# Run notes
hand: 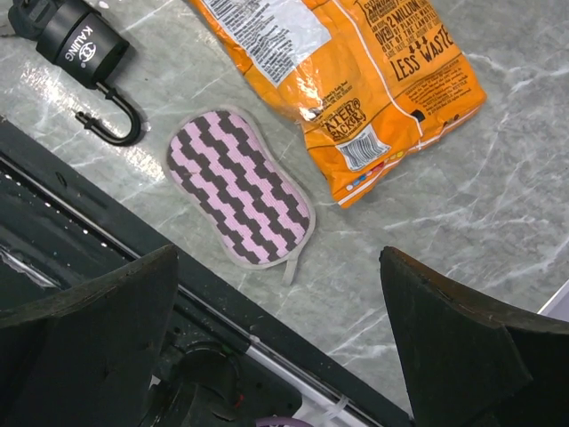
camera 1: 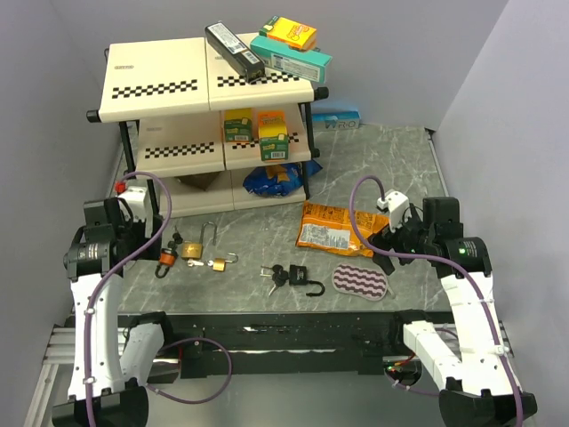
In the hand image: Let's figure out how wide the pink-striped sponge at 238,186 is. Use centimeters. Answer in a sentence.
The estimated width of the pink-striped sponge at 238,186 is 8 cm.
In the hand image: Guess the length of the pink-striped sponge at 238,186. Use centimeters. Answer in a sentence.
The overall length of the pink-striped sponge at 238,186 works out to 16 cm.
